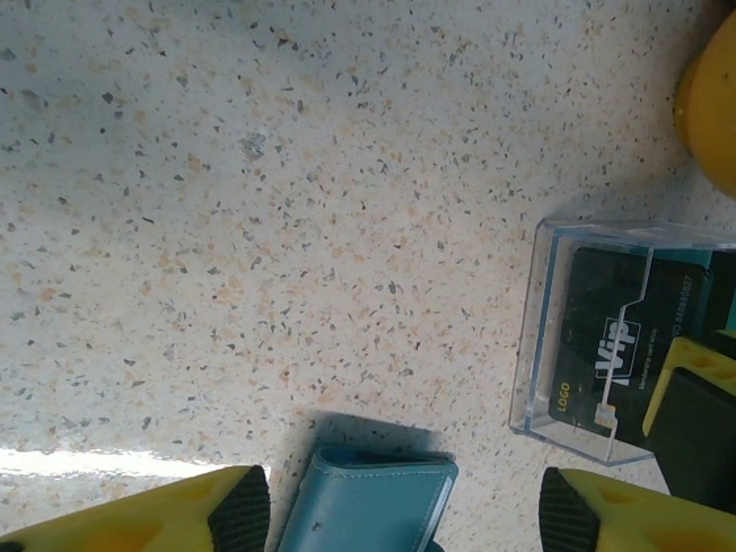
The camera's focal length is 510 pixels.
Q: Splitting the image down the middle, would the left piece hold more or less of the thin dark credit card at (605, 279) than the right piece?
A: Less.
Q: Where would you grab the thin dark credit card at (605, 279), its right or left side, to pull it out toward the nearest side edge of the image?
A: Right.
